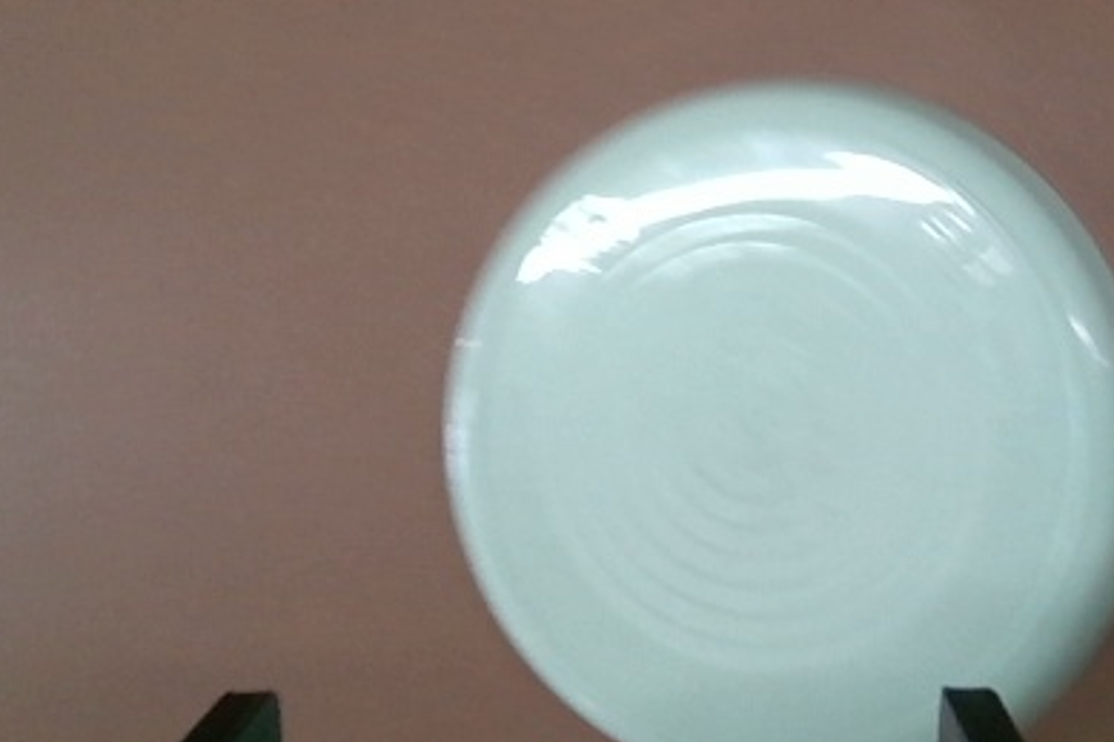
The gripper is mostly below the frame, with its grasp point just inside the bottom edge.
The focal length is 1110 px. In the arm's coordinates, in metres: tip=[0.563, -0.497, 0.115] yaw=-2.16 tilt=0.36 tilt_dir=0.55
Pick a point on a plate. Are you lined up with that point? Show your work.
Plate: pixel (800, 408)
Going straight down, the gripper lands at: (785, 573)
Offset right in the image ≈ 0.004 m
Offset up in the image ≈ 0.040 m
Image right, in the arm's axes = (cos(yaw), sin(yaw)) = (cos(-2.16), sin(-2.16)) = (-0.556, -0.831)
Image up, in the arm's axes = (-sin(yaw), cos(yaw)) = (0.831, -0.556)
Move = offset right × image right + offset up × image up = 0.004 × (-0.556, -0.831) + 0.040 × (0.831, -0.556) = (0.031, -0.026) m
Goal = tip + move = (0.563, -0.497) + (0.031, -0.026) = (0.594, -0.523) m
Length of the move = √(0.031² + (-0.026)²) = 0.040 m
Lined up (within 0.02 m)? 0.040 ≥ 0.02, so no
